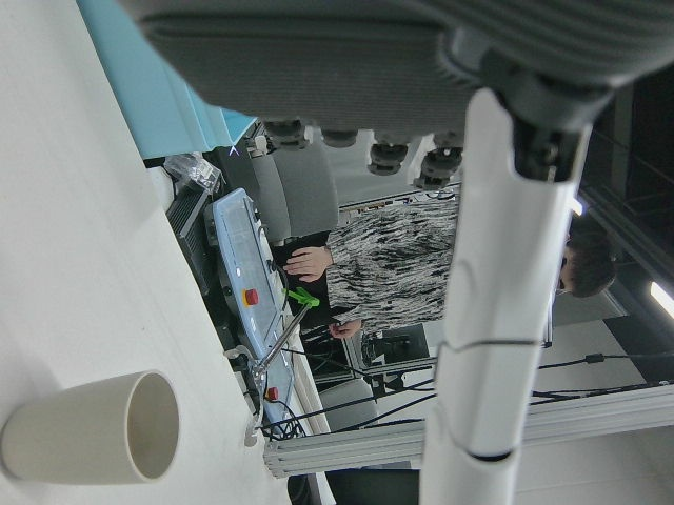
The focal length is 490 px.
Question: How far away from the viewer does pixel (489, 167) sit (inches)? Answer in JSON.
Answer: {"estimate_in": 2.9}

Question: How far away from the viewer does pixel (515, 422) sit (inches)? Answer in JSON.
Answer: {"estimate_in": 3.6}

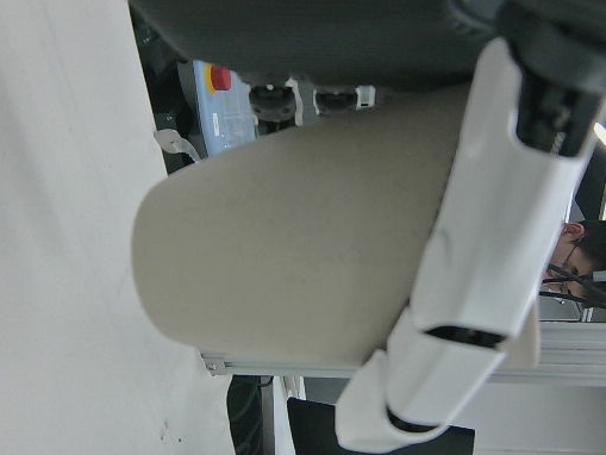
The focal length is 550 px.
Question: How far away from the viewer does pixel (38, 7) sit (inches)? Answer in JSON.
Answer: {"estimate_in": 14.2}

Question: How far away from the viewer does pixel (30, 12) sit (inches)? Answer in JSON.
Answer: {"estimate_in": 14.0}

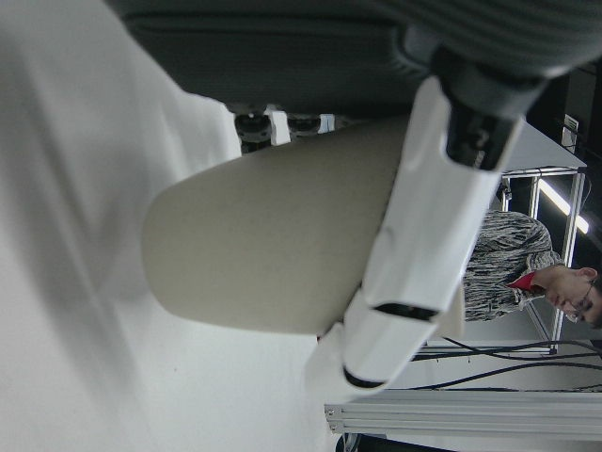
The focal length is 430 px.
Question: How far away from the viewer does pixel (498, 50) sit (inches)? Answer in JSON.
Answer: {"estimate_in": 2.3}

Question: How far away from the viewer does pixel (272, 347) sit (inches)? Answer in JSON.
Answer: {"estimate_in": 15.4}

